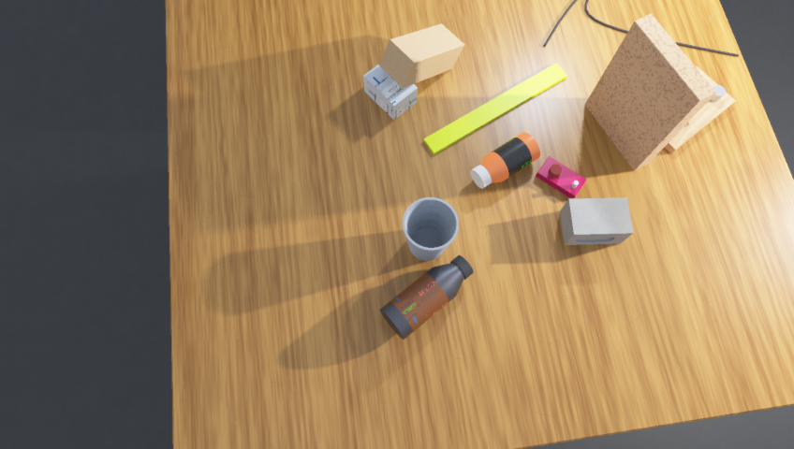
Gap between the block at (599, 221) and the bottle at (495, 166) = 8 centimetres
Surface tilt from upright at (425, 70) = 0 degrees
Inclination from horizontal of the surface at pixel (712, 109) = 1 degree
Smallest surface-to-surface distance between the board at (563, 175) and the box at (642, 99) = 7 centimetres
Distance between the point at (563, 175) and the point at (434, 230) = 20 centimetres
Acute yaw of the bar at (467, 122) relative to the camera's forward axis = 55 degrees
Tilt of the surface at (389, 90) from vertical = 90 degrees
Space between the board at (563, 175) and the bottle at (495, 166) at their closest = 1 centimetre
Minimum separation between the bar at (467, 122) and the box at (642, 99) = 5 centimetres
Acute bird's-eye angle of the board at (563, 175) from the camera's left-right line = 36 degrees
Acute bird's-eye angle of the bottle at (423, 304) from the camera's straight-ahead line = 48 degrees
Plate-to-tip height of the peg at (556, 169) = 1 centimetre
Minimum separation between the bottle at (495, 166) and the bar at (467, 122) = 5 centimetres
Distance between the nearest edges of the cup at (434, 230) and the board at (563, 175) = 16 centimetres
